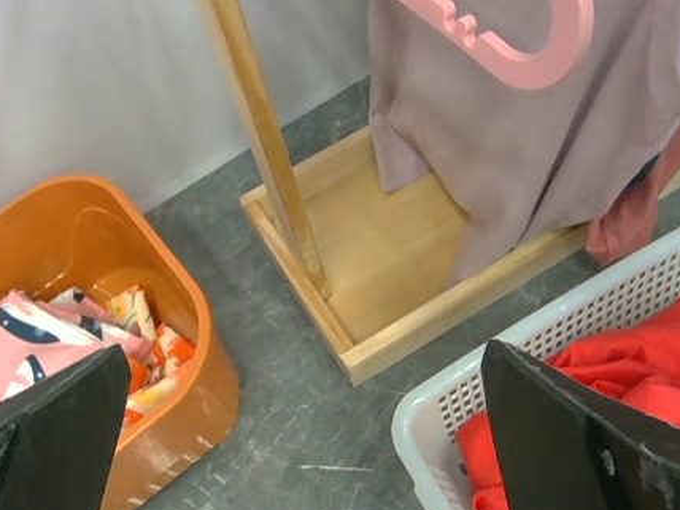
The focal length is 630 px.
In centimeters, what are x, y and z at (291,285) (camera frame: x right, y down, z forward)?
(-4.9, 3.0, 61.9)

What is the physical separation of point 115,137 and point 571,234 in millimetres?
488

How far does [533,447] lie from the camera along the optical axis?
0.117 metres

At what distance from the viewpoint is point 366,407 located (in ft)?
1.933

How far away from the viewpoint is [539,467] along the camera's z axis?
0.114 meters

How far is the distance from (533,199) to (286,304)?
0.273 meters

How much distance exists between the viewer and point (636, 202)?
568 mm

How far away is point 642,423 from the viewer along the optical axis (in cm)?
9.6

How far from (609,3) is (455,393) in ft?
0.957

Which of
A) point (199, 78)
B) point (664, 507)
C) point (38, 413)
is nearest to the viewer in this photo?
point (664, 507)

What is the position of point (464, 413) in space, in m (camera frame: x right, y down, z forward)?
(0.104, 0.133, 0.519)

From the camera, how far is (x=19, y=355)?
0.555m

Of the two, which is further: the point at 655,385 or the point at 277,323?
the point at 277,323

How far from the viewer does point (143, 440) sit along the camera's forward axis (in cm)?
44.6

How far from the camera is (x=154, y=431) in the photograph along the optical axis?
448 millimetres

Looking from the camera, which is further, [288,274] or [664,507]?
[288,274]

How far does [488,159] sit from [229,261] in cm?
31.3

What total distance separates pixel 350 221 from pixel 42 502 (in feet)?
1.995

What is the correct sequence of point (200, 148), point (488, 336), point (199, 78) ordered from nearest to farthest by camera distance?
point (488, 336), point (199, 78), point (200, 148)

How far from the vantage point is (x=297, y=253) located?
1.895ft

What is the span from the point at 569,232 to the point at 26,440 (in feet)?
1.890

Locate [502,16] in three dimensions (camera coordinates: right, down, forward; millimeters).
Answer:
(100, -147, 394)

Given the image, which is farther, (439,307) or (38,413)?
(439,307)
